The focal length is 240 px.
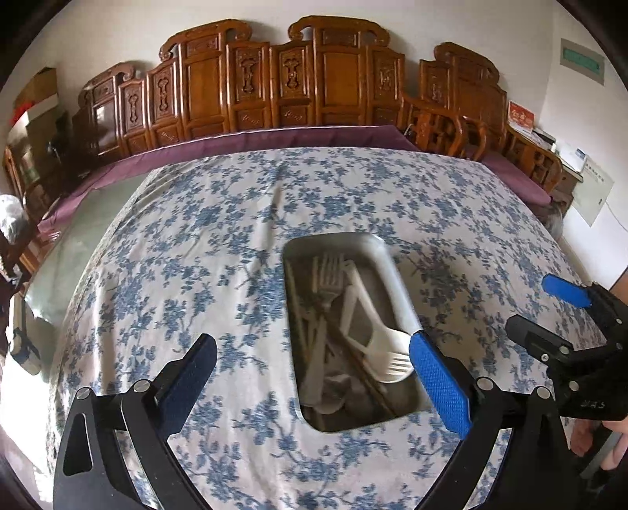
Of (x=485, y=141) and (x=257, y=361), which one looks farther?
(x=485, y=141)

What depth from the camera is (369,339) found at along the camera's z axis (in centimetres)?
24.1

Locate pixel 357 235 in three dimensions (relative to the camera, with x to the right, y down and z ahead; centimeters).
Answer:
(5.2, -3.8, 28.5)

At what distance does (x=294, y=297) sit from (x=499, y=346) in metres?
0.276

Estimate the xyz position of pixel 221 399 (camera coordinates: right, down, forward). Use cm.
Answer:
(-9.3, 13.3, 20.4)

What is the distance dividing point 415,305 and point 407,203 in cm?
22.7

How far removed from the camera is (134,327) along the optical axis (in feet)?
0.812

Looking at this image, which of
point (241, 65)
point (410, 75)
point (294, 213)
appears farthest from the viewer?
point (410, 75)

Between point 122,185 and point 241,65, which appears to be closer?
point 122,185

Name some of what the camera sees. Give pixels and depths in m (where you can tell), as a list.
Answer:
- tablecloth (220,235): 0.360 m
- purple cushion (275,137): 0.934 m
- glass-topped table (83,228)
- grey rectangular tray (389,271): 0.264 m

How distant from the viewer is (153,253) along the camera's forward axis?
33.4 centimetres

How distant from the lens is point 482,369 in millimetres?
218

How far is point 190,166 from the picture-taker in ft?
1.748

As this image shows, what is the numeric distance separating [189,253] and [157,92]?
1.238 m

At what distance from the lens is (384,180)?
1.576 ft

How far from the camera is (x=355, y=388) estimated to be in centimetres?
20.5

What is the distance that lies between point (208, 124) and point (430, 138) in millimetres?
1072

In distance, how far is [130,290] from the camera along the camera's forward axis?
285 mm
